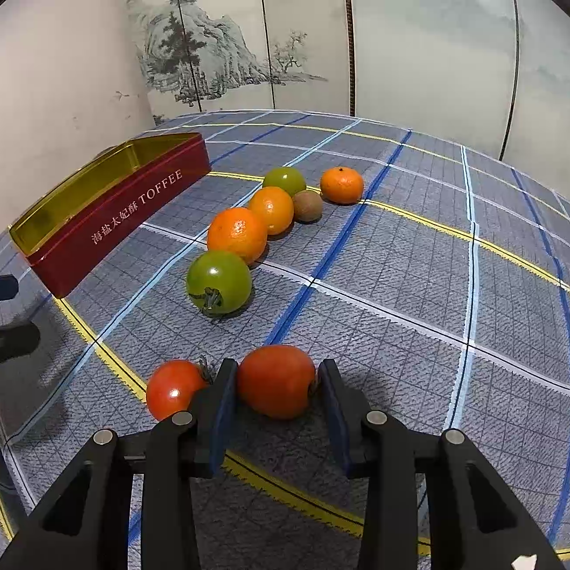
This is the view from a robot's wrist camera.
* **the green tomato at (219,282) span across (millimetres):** 35
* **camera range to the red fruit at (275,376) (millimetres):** 99
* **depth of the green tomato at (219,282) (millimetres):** 135
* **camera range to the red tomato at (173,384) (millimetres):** 102
